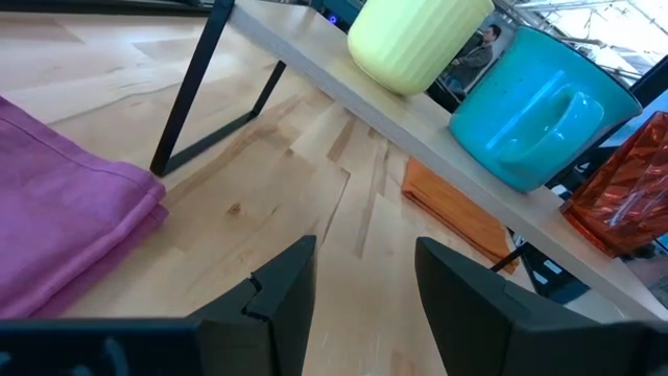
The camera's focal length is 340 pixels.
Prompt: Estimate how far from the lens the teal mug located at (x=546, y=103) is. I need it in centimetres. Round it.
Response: 28

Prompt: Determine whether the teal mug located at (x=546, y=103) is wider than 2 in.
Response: yes

